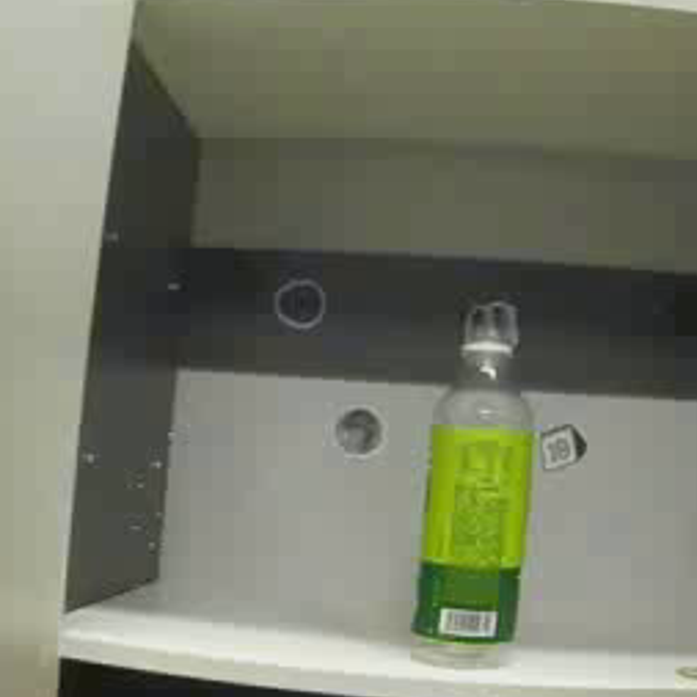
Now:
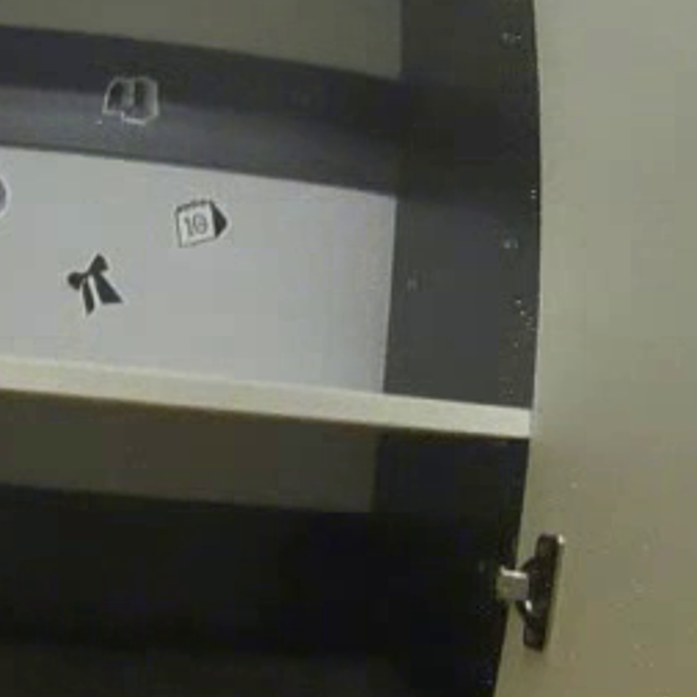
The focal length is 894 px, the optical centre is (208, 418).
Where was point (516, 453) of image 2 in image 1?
out of view
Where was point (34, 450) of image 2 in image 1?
hidden
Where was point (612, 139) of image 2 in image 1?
out of view
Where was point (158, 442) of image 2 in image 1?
hidden
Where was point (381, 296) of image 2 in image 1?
out of view
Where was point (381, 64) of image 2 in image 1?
out of view
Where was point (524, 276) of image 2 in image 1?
out of view
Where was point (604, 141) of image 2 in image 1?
out of view
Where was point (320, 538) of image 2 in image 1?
out of view
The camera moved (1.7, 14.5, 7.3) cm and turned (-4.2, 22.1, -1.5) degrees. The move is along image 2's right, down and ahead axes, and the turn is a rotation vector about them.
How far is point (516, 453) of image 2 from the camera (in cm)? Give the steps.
Match in image 1: out of view, so can't triangulate
Depth: about 44.7 cm
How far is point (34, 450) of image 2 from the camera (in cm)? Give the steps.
Match in image 1: hidden, so can't triangulate
Depth: about 63.4 cm
